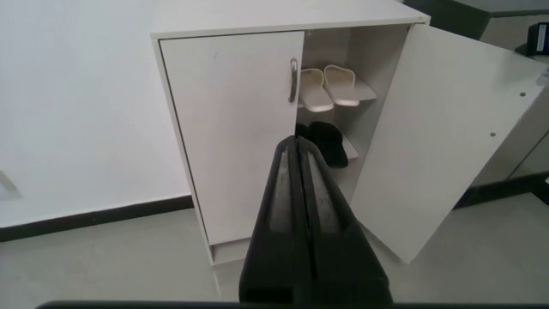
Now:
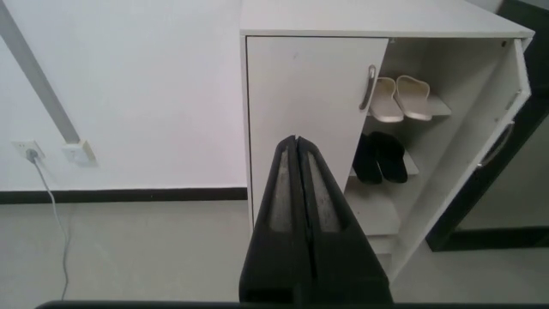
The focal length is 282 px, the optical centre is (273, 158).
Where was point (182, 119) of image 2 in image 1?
[113, 133]
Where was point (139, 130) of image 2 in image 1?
[65, 150]
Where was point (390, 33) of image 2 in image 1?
[305, 26]
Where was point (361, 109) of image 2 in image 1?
[291, 102]
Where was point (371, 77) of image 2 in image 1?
[294, 70]
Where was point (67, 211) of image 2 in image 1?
out of view
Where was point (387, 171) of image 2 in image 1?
[328, 158]
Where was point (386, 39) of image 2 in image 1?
[302, 32]
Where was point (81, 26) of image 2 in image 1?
out of view
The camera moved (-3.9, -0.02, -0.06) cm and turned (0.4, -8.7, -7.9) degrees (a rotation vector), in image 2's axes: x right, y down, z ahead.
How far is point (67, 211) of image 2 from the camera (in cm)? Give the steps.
In image 1: out of view, so can't triangulate
Depth ≈ 105.6 cm
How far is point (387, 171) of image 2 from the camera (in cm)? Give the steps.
In image 1: (328, 158)
Lens distortion: small
Corrected for the turn = (328, 158) rotated by (-0.4, 8.7, 7.9) degrees = (373, 171)
Shift in x = 373 - 387 = -14 px
Pixels from centre = 373 - 273 = 100 px
Depth = (focal length * move right - pixels from centre * move ahead) / shift = (282 * (-3.9) - 100 * (-0.06)) / (-14) = (-1099.8 - (-6)) / (-14) = -1093.8 / (-14) = 78.1 cm
